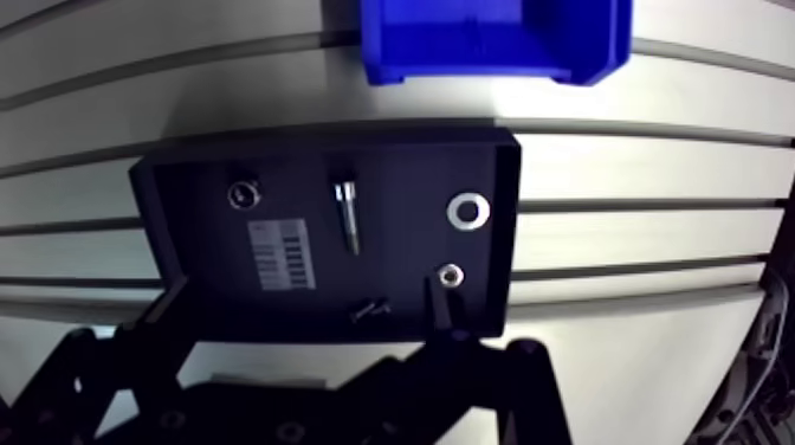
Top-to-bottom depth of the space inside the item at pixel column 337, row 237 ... 0.024 meters
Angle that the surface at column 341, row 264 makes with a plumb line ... 89°
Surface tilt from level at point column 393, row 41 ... 64°
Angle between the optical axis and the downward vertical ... 28°
